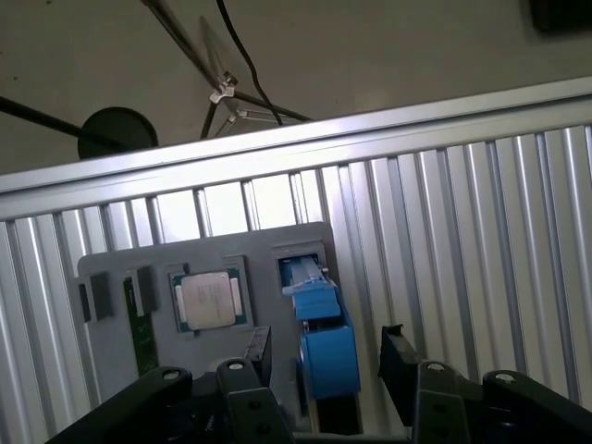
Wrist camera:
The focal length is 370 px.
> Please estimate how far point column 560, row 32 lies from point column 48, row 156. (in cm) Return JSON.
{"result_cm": 161.9}
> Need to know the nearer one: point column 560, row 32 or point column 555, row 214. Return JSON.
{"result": "point column 555, row 214"}
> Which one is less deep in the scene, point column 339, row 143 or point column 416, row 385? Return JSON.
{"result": "point column 416, row 385"}
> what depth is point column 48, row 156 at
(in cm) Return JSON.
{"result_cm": 114.4}
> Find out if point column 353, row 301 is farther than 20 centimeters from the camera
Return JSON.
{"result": true}
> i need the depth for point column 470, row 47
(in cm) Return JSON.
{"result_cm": 109.9}
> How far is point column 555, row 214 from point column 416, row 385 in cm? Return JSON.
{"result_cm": 27.3}
